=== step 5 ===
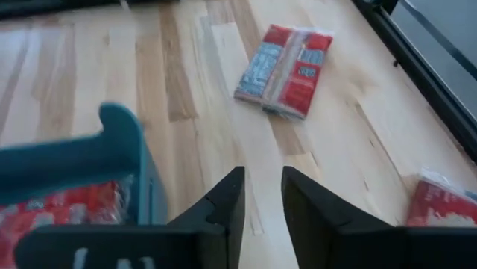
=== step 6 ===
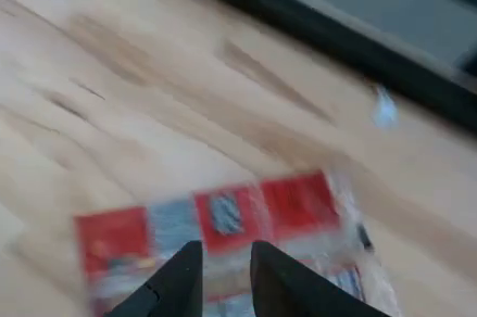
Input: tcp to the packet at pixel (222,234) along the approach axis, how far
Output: approximately 89mm
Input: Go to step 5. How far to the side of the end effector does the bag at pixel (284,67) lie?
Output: right 53mm
